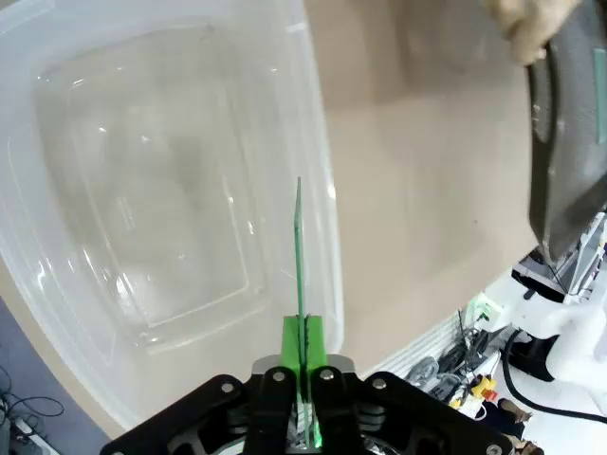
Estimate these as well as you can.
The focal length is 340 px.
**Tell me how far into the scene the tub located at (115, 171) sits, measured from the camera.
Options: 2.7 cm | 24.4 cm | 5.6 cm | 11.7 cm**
24.4 cm

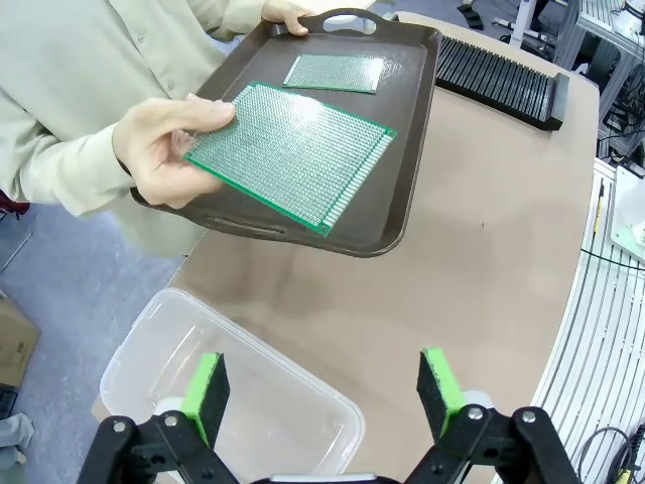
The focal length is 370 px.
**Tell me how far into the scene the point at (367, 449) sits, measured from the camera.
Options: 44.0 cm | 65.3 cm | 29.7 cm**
44.0 cm

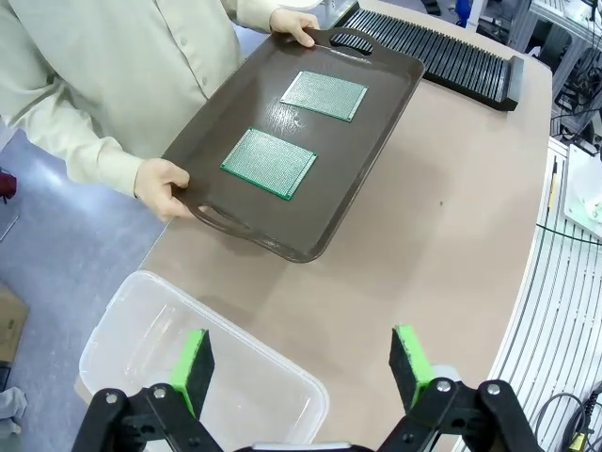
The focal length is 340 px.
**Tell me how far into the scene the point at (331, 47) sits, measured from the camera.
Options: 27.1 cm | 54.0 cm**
54.0 cm

